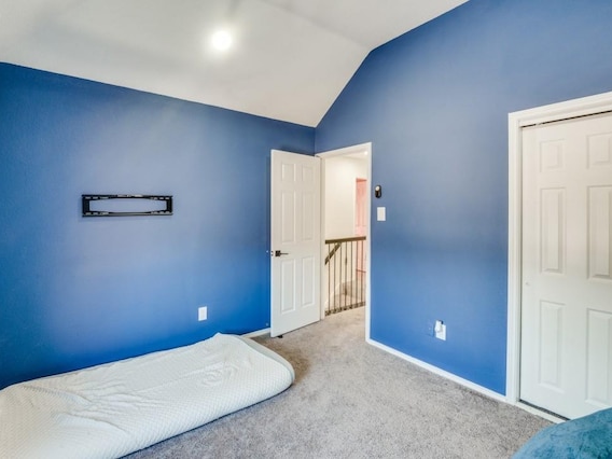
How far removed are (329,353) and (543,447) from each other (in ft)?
7.33

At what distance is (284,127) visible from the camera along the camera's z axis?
11.9ft

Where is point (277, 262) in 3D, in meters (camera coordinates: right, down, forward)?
(-0.33, 0.37, 3.41)

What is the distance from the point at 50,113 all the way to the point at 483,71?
10.9ft

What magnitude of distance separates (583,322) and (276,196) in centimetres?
266

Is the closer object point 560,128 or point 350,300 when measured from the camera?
point 560,128

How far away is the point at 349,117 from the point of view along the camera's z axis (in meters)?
3.45

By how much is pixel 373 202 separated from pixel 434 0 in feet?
5.67

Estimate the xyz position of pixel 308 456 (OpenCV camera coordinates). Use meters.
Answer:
(0.01, 1.30, 1.74)

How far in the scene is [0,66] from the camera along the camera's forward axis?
202 cm

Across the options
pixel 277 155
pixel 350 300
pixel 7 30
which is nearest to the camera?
pixel 7 30

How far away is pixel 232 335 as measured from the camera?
116 inches

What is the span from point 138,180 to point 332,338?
2544mm

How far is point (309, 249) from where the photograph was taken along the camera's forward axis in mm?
3769

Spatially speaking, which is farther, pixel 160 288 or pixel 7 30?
pixel 160 288

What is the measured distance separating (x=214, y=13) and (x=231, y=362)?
272 cm

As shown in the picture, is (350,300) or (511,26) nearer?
(511,26)

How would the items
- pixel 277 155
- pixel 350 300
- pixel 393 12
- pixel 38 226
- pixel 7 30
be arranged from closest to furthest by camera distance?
pixel 7 30, pixel 38 226, pixel 393 12, pixel 277 155, pixel 350 300

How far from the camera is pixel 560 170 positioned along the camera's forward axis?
210 centimetres

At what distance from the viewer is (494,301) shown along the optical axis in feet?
7.78

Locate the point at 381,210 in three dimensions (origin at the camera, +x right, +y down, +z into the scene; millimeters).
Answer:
(765, -191, 3148)

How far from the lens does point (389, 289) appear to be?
3.11 meters

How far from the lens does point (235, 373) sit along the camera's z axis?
7.60 feet
